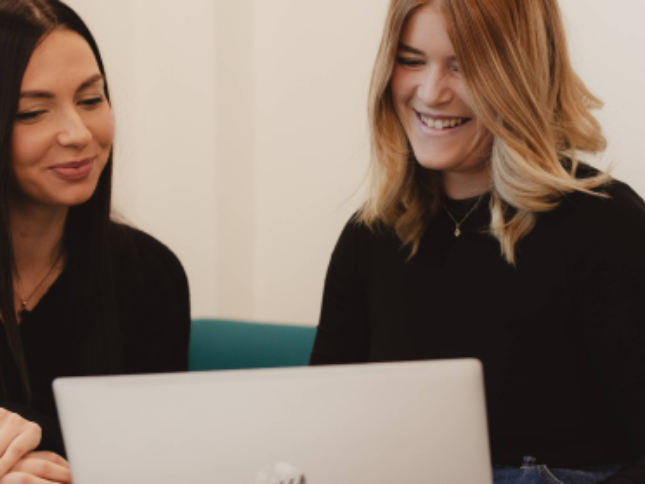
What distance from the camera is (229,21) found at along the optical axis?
2.40 meters

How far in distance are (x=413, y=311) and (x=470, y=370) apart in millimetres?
503

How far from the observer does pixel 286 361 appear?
197cm

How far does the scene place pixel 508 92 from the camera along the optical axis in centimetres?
138

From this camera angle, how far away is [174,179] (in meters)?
2.43

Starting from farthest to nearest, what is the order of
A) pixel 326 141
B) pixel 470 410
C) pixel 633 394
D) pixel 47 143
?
1. pixel 326 141
2. pixel 47 143
3. pixel 633 394
4. pixel 470 410

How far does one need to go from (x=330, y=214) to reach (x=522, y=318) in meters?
1.00

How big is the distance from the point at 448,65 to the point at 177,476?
0.64 m

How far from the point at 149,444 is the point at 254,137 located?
1.45 meters

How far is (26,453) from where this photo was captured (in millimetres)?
1362

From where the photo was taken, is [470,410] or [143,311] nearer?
[470,410]

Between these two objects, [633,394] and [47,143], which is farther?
[47,143]

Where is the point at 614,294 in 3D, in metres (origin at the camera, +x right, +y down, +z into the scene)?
(0.34, 0.06, 1.31)

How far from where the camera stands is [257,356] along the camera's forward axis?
2.01 meters

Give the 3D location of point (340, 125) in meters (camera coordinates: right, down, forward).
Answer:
(0.04, -0.23, 2.31)

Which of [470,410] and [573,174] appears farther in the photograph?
[573,174]

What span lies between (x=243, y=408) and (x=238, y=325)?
1095 mm

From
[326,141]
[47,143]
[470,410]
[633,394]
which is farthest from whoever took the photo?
[326,141]

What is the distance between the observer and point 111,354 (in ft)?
5.19

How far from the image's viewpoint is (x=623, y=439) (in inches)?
54.2

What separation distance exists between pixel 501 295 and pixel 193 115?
3.81 ft

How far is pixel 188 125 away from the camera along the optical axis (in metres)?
2.41

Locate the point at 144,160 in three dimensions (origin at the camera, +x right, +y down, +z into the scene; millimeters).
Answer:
(-372, -171, 2425)
